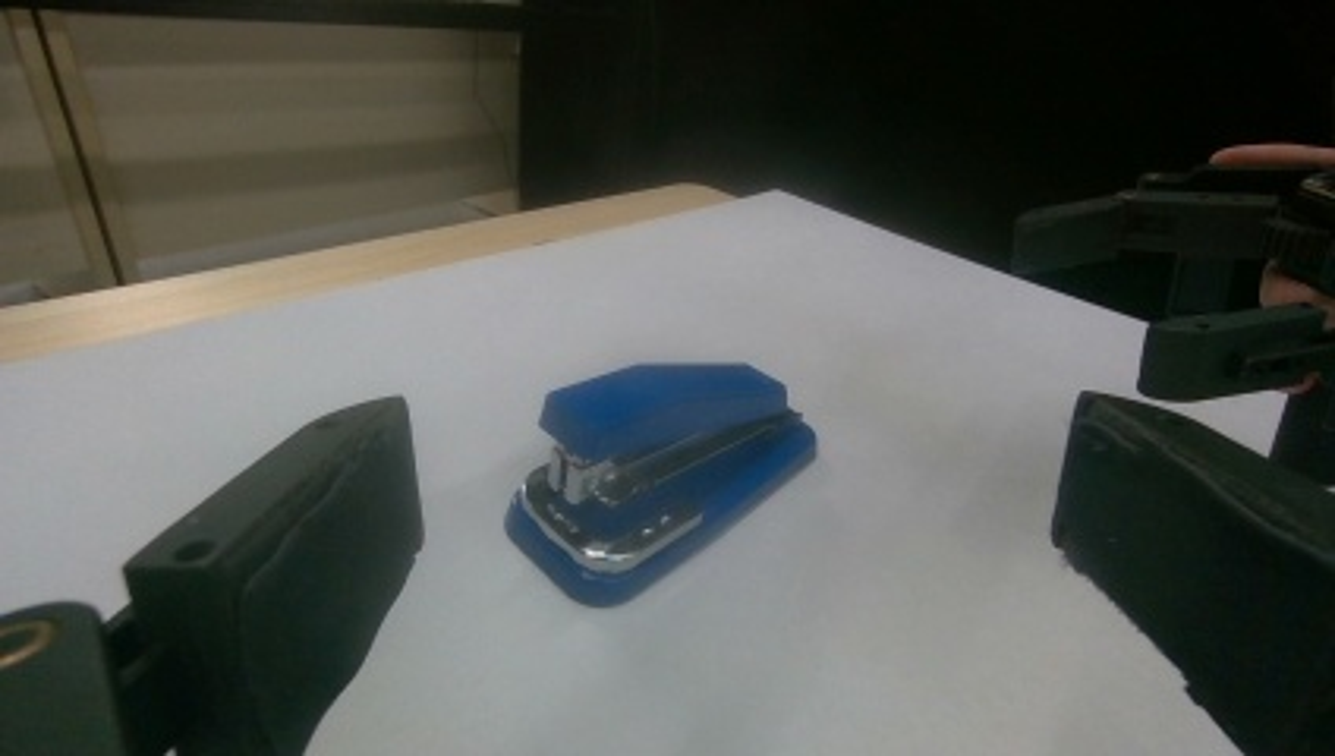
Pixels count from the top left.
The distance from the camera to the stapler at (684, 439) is 24 centimeters.
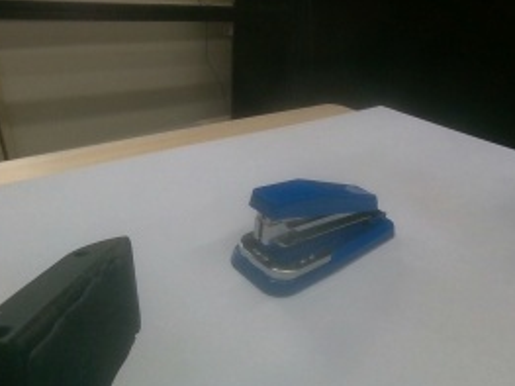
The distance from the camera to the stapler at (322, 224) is 30 centimeters.
